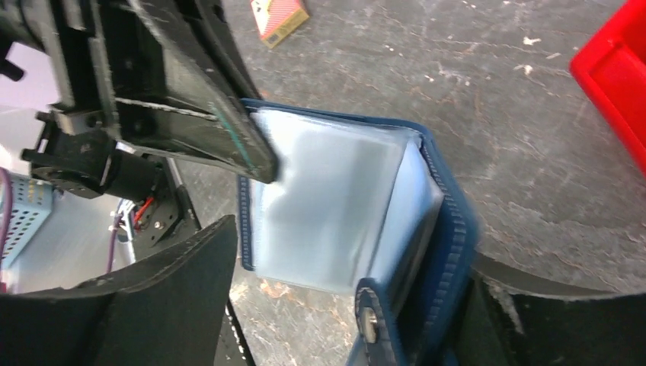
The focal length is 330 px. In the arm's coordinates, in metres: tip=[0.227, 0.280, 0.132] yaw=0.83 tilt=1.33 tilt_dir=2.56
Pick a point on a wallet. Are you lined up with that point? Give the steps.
Wallet: at (409, 289)
Going straight down, the gripper lands at: (328, 225)
Offset right in the image ≈ 0.044 m
Offset up in the image ≈ -0.033 m
Image right, in the arm's axes = (cos(yaw), sin(yaw)) = (cos(0.83), sin(0.83)) = (0.675, 0.738)
Image up, in the arm's axes = (-sin(yaw), cos(yaw)) = (-0.738, 0.675)
Move = offset right × image right + offset up × image up = 0.044 × (0.675, 0.738) + (-0.033) × (-0.738, 0.675) = (0.054, 0.010) m
New position = tip + move = (0.227, 0.280) + (0.054, 0.010) = (0.281, 0.290) m
Length of the move = √(0.054² + 0.010²) = 0.055 m
Lined up (within 0.02 m)? 0.055 ≥ 0.02, so no
